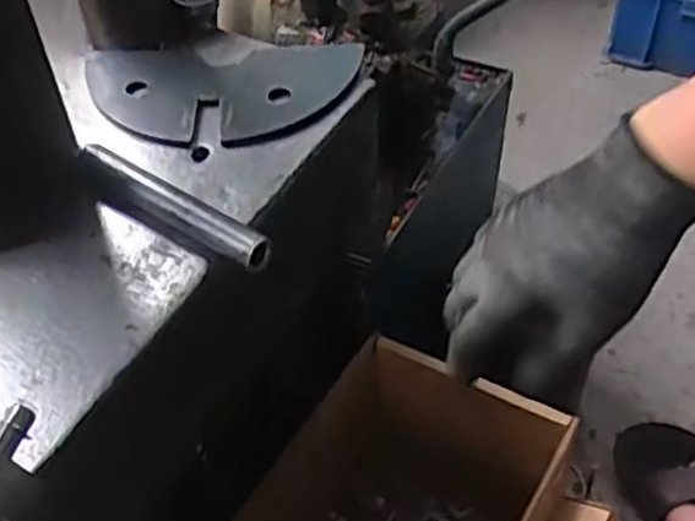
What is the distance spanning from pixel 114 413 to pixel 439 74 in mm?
410

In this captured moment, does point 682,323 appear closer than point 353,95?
No

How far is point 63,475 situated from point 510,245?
470mm

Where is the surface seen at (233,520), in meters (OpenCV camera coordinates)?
(-0.106, 0.242, 0.782)

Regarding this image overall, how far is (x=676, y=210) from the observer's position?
1.399 ft

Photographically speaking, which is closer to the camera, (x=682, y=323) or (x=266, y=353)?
(x=266, y=353)

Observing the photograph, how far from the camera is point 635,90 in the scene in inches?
51.53

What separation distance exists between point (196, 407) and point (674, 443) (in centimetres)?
48.0

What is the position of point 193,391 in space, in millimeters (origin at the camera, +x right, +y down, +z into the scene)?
(-139, 118, 757)

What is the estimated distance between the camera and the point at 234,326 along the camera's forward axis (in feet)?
2.44

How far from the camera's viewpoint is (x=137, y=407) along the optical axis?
29.39 inches

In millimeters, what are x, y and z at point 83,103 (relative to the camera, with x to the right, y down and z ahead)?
(-182, -108, 584)

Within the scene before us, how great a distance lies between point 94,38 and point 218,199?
18.4 cm

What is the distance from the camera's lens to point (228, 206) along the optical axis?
1.678ft

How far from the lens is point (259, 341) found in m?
0.75

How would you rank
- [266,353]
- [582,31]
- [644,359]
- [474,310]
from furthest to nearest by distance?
[582,31], [644,359], [266,353], [474,310]

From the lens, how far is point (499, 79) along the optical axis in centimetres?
88.1

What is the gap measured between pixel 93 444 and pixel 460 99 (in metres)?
0.49

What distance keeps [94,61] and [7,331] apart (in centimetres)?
23.7

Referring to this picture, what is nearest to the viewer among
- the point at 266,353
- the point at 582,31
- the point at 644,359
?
the point at 266,353

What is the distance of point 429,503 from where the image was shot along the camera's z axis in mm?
816

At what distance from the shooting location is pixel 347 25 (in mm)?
766

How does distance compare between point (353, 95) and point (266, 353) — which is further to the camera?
point (266, 353)
